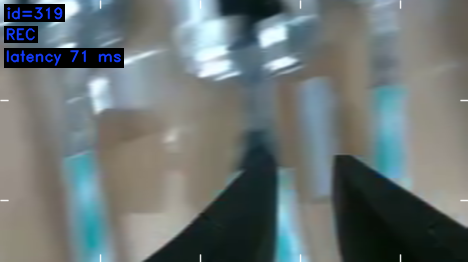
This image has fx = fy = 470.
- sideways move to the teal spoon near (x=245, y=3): 18 mm to the left
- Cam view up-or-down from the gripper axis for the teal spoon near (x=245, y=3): Up
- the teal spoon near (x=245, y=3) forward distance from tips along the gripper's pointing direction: 42 mm
